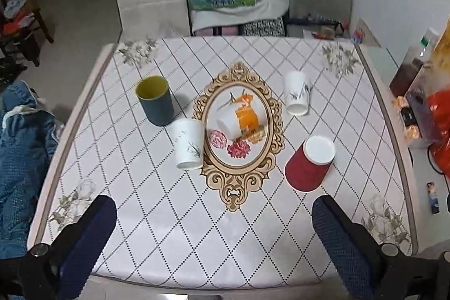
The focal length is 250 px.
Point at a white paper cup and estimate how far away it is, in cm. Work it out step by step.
Location: (187, 132)
Edge pixels: (173, 144), (203, 144)
Apparent size = 203 - 173 = 30 px
Real size ≈ 6.0 cm
Depth = focal length * real size / apparent size = 250 * 6.0 / 30 = 50.0 cm
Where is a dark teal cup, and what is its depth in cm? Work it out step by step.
Location: (153, 92)
Edge pixels: (147, 77), (167, 124)
Apparent size = sqrt((167 - 147)^2 + (124 - 77)^2) = 51 px
Real size ≈ 11.6 cm
Depth = focal length * real size / apparent size = 250 * 11.6 / 51 = 56.9 cm
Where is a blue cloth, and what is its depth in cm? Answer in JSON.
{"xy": [1, 178], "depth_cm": 74.7}
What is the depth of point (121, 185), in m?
0.502
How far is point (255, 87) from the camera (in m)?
0.642
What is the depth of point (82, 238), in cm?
7.6
